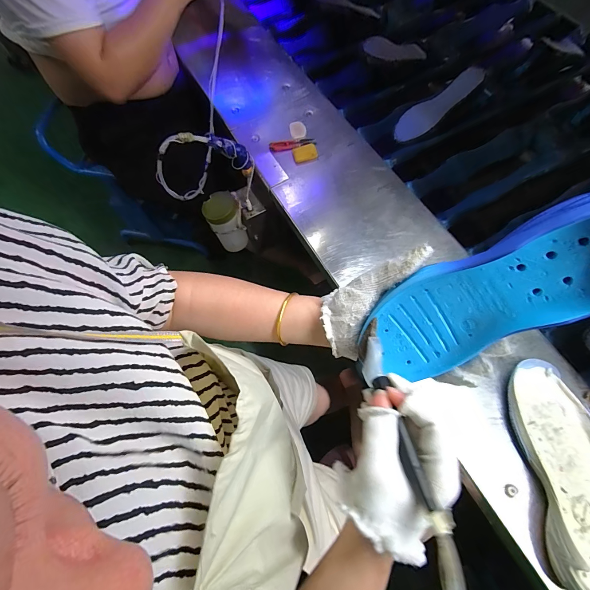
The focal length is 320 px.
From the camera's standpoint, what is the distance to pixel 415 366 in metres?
0.304

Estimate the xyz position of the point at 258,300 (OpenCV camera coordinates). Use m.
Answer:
(-0.040, 0.006, 0.349)

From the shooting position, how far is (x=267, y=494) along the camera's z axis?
0.249 meters

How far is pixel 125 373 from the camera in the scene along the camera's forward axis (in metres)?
0.197

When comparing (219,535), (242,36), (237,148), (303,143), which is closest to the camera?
(219,535)

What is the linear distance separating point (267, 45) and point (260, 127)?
319 mm

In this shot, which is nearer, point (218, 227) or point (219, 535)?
point (219, 535)

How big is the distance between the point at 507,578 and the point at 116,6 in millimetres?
1700

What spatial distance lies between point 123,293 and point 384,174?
0.567 meters

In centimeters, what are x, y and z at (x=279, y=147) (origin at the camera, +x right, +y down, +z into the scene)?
(-3.5, -32.5, 69.3)

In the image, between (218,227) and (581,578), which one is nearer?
(581,578)

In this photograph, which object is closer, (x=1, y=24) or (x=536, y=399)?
(x=536, y=399)

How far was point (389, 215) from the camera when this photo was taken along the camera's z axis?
0.612 m

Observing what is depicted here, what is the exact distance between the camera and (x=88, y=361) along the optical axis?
18.6 centimetres

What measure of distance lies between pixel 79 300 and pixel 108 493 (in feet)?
0.376

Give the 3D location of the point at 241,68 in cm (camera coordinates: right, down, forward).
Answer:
(-13.8, -58.0, 81.1)

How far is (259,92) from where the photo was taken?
78.8cm

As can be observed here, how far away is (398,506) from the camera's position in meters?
0.216

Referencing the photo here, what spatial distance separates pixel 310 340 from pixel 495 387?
331 mm

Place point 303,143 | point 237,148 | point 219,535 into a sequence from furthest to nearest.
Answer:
point 303,143, point 237,148, point 219,535

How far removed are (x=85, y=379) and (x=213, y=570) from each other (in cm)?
13.8

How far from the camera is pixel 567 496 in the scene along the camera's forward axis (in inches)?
16.34

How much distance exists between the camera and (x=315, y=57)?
0.915 m
